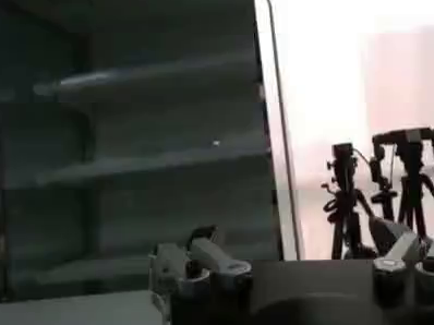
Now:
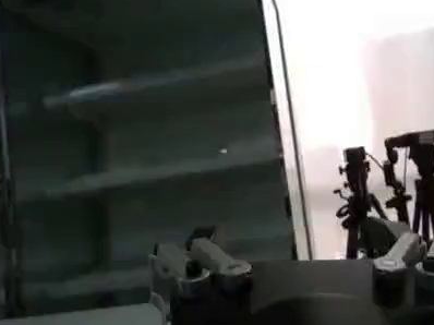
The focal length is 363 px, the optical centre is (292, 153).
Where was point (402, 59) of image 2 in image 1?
[394, 56]
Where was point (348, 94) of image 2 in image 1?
[339, 90]
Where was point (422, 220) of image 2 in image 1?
[406, 216]
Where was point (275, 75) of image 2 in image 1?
[265, 73]
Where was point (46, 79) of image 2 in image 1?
[36, 66]
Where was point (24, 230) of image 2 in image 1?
[12, 217]
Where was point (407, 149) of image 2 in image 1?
[394, 146]
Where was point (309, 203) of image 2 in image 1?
[297, 196]
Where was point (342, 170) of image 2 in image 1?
[331, 165]
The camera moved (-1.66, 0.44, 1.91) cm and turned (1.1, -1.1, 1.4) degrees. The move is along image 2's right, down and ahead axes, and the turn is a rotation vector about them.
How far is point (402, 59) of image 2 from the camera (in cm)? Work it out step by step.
In image 1: (394, 56)
Lens distortion: small
With the camera's turn undone = (394, 56) rotated by (-1.1, 1.1, -1.4) degrees = (399, 60)
Parallax in x = 399 - 402 = -3 px, too small to triangulate
Depth ≈ 176.9 cm
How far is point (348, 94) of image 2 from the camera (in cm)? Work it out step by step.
In image 1: (339, 90)
Lens distortion: small
With the camera's turn undone = (339, 90) rotated by (-1.1, 1.1, -1.4) degrees = (344, 96)
Parallax in x = 344 - 348 = -4 px, too small to triangulate
Depth ≈ 177.2 cm
